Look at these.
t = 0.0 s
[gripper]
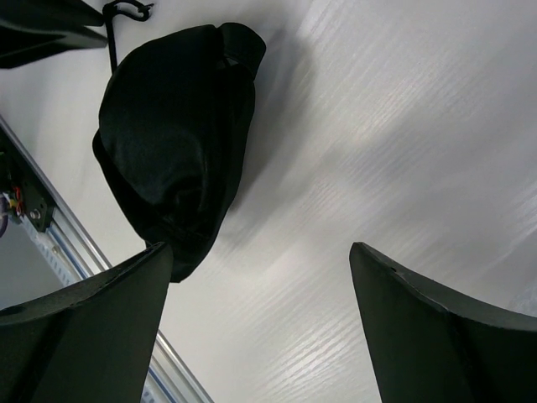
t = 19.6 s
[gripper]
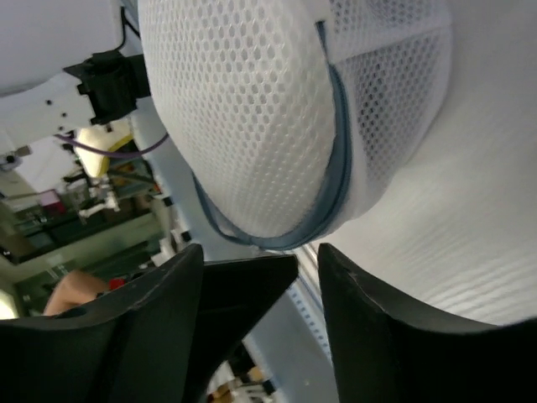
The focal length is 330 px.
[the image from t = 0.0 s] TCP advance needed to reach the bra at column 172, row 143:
5.7 cm.
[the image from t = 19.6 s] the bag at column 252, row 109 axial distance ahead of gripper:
2.5 cm.
